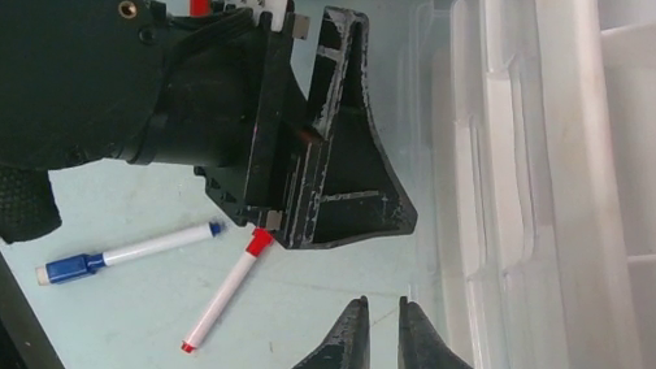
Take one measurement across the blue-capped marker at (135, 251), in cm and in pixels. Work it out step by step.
Real size ≈ 11.2 cm
Edges: (38, 276), (222, 230)
Apparent size = √((222 − 38)² + (276 − 230)²) = 190 px
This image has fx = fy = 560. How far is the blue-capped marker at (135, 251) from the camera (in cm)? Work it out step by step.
Depth = focal length × real size / apparent size = 560 × 11.2 / 190 = 33.0 cm
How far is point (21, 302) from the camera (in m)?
0.345
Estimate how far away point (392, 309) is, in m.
0.364
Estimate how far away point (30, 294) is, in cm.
34.4
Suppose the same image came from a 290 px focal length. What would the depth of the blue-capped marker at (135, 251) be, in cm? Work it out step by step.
Depth = focal length × real size / apparent size = 290 × 11.2 / 190 = 17.1 cm
